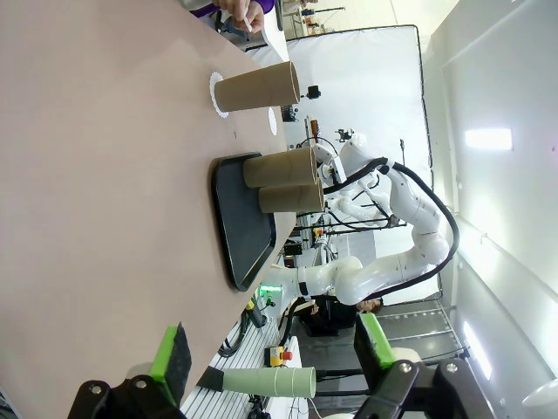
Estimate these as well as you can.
<question>Pick the farther one: pixel (144, 47) or the tray at (240, 219).</question>
<answer>The tray at (240, 219)</answer>
<question>From where this photo was taken, how far away is pixel (324, 97)?</question>
<answer>Roughly 342.6 centimeters</answer>
<question>Which is farther out, pixel (82, 70) or pixel (195, 147)?</question>
<answer>Pixel (195, 147)</answer>
<question>please estimate depth for pixel (495, 396)</question>
<answer>Roughly 228.6 centimeters</answer>
<question>Which has the larger distance to the camera, pixel (309, 274) or pixel (534, 232)?</question>
<answer>Pixel (534, 232)</answer>
<question>In three-dimensional space, how far apart are the tray at (240, 219) and pixel (309, 274)?</question>
<answer>Roughly 56.1 centimeters</answer>
<question>If you stretched a string from pixel (324, 97) straight to pixel (495, 396), how long would it be?</question>
<answer>Roughly 381.1 centimeters</answer>
